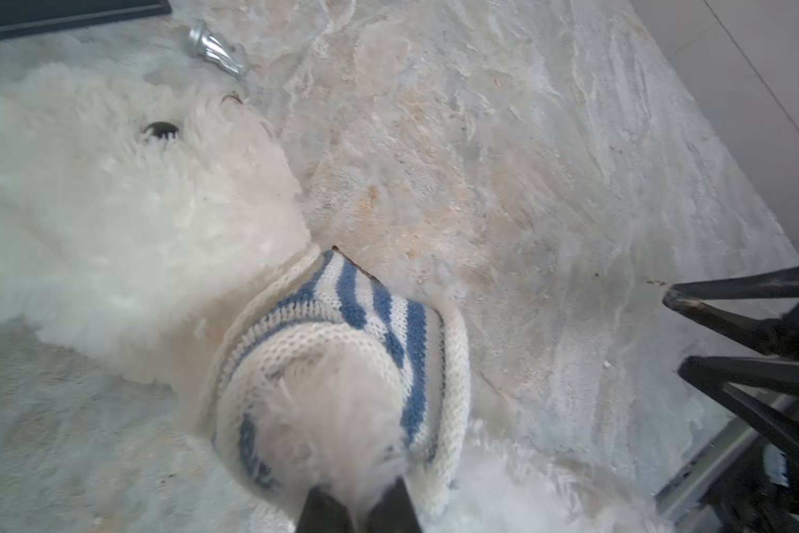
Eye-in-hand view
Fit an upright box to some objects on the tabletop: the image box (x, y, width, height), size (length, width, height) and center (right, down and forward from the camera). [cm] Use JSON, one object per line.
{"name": "silver chess piece", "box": [188, 20, 60, 60], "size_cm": [4.7, 2.1, 2.6], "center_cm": [-15.7, -17.7, 28.3]}

